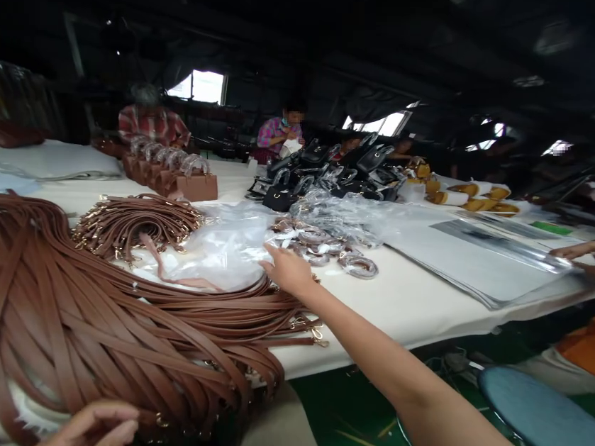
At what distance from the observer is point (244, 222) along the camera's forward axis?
0.632m

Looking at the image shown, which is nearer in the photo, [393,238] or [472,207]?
[393,238]

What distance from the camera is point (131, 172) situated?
0.931 metres

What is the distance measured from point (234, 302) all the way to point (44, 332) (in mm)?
283

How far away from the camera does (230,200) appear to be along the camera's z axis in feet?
3.095

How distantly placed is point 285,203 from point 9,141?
1.400 meters

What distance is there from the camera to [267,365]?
336mm

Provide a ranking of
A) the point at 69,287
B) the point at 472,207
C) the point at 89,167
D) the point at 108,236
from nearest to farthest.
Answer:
the point at 69,287 < the point at 108,236 < the point at 89,167 < the point at 472,207

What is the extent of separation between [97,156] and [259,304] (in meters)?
1.396

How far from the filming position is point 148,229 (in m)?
0.555

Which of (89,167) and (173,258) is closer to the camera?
(173,258)

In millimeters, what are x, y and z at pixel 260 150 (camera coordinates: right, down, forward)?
(-332, -825, 1937)

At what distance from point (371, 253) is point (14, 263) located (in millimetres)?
935

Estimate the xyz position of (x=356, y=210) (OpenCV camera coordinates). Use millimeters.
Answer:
(193, -55, 838)

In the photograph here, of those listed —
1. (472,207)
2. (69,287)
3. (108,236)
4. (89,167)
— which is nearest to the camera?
(69,287)

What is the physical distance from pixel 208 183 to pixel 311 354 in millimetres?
808

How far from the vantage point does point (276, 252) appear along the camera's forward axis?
1.406 ft

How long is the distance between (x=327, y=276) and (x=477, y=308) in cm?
42.7

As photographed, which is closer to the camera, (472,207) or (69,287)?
(69,287)

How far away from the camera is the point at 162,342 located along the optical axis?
0.278m

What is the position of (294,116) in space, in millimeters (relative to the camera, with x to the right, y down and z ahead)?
(-44, -1005, 1669)

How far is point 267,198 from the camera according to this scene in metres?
0.932

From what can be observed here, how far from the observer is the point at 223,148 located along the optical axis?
2846mm
